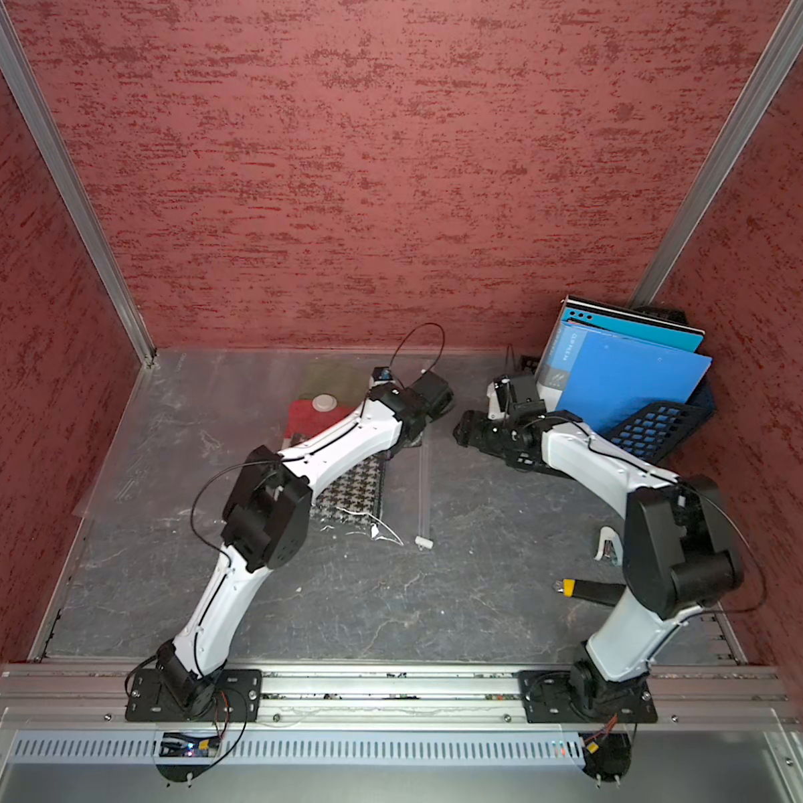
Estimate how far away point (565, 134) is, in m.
0.850
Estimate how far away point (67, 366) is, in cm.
94.5
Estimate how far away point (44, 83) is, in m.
0.798
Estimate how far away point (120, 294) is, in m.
1.101
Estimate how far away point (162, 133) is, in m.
0.854
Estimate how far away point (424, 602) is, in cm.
85.1
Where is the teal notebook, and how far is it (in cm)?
(591, 314), 87.5 cm
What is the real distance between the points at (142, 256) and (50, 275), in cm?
22.1
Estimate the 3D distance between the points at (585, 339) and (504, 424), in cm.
22.0
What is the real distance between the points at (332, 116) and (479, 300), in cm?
51.5
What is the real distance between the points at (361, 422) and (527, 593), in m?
0.486
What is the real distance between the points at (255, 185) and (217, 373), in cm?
46.0
